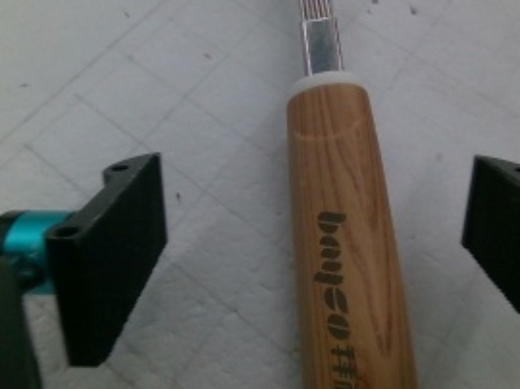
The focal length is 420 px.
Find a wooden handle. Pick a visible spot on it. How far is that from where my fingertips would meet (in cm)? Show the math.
Where the fingertips would meet: pixel (311, 187), depth ≈ 11.4 cm
Wooden handle: pixel (355, 339), depth ≈ 8.3 cm
Forward = object depth - fingertip depth = 8.3 - 11.4 = -3.1 cm
Right of the fingertips ≈ 0.6 cm
Down from the fingertips ≈ 2.9 cm
Distance = √(forward² + right² + down²) = √((-3.1)² + 0.6² + 2.9²) = 4.3 cm
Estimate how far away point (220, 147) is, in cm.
12.1
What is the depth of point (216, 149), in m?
0.12
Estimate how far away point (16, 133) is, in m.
0.12
